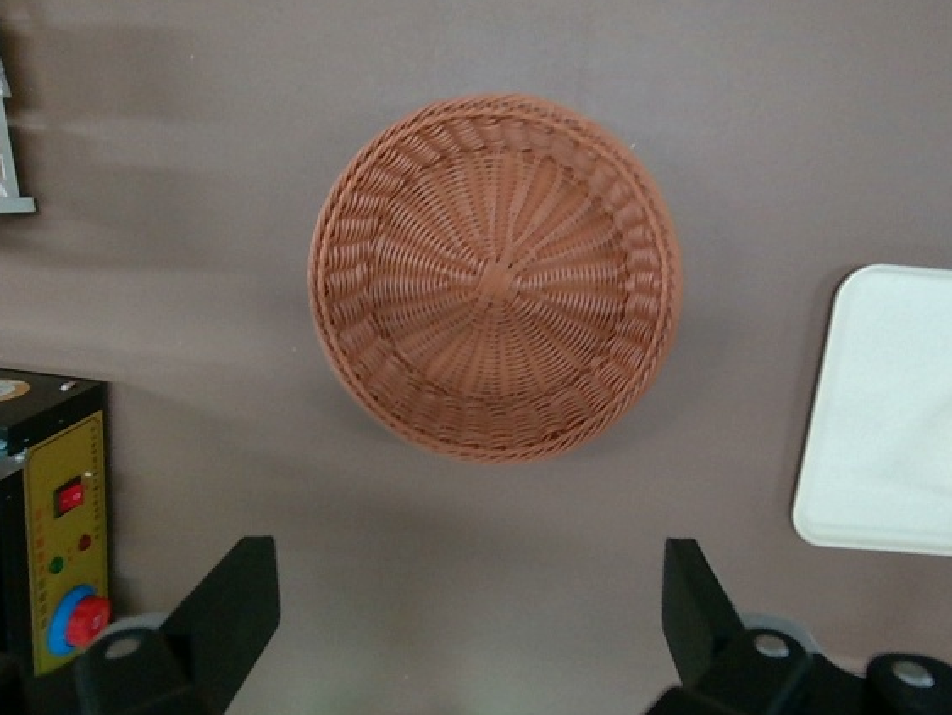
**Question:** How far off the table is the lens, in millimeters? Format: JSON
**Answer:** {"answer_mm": 565}

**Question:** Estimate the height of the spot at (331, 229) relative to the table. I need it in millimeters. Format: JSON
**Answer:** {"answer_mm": 53}

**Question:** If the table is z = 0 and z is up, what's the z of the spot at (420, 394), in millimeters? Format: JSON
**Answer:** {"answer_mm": 25}

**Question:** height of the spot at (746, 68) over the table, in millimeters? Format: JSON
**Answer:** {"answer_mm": 0}

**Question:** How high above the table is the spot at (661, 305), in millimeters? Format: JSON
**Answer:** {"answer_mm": 57}

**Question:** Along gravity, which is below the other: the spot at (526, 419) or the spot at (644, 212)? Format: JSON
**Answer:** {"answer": "spot at (526, 419)"}

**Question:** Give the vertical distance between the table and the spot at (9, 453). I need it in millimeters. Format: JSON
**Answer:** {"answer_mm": 123}

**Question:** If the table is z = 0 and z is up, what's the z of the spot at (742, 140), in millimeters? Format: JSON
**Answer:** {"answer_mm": 0}

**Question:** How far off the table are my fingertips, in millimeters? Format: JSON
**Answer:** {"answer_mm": 418}

